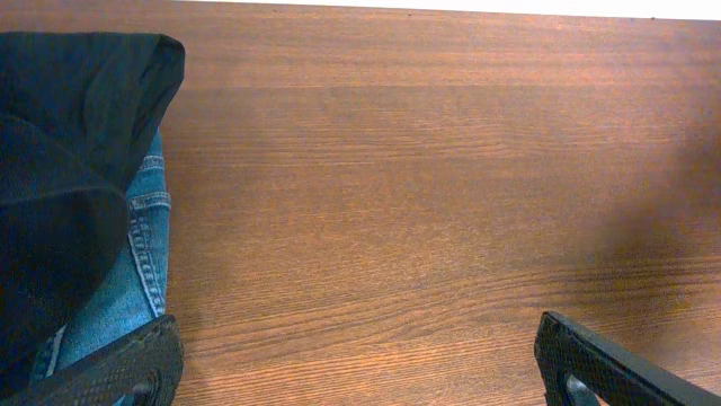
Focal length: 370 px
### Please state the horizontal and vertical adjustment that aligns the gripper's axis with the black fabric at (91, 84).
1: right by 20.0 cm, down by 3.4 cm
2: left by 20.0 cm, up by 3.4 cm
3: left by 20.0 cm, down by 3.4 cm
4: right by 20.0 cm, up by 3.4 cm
2

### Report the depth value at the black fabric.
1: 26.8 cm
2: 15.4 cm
1

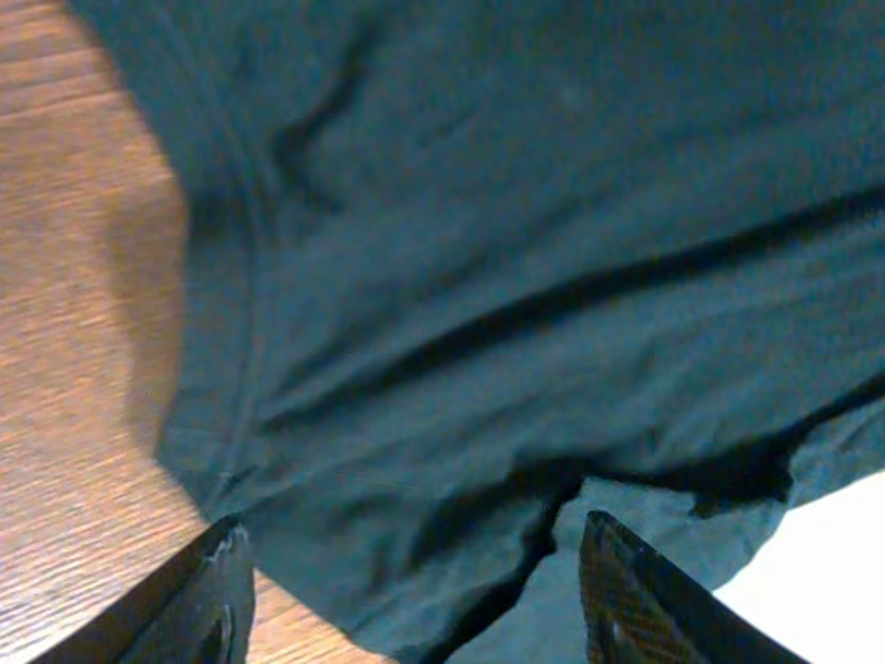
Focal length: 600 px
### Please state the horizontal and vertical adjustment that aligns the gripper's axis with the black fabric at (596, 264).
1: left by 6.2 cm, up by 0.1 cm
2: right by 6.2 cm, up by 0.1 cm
2

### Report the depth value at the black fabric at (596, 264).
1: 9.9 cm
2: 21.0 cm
2

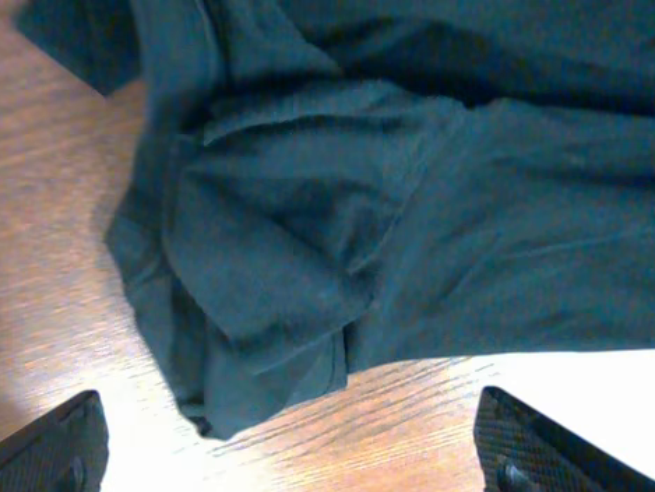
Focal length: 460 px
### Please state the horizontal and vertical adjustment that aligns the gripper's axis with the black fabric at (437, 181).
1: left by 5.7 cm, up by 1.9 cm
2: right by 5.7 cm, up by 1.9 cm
2

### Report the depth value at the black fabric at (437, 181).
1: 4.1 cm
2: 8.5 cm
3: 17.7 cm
3

